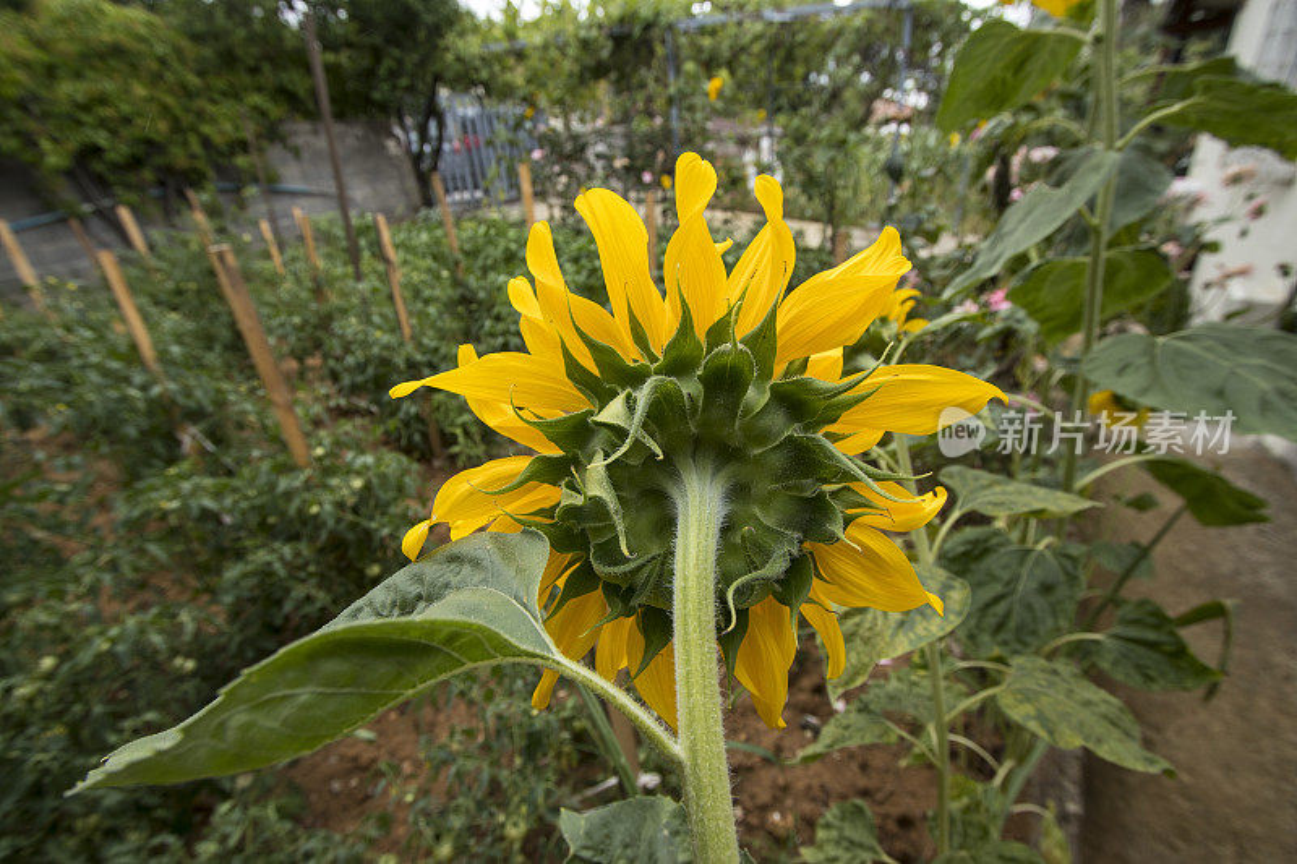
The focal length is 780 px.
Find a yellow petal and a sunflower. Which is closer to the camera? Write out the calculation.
Yellow petal: pixel (506, 383), depth ≈ 32.2 cm
Sunflower: pixel (697, 410), depth ≈ 29.1 cm
Compare the depths: 29.1 < 32.2
Answer: sunflower
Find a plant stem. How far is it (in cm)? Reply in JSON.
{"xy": [933, 675], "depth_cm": 60.6}
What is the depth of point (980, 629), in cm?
69.4
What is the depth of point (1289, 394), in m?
0.591
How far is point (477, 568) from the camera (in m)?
0.275
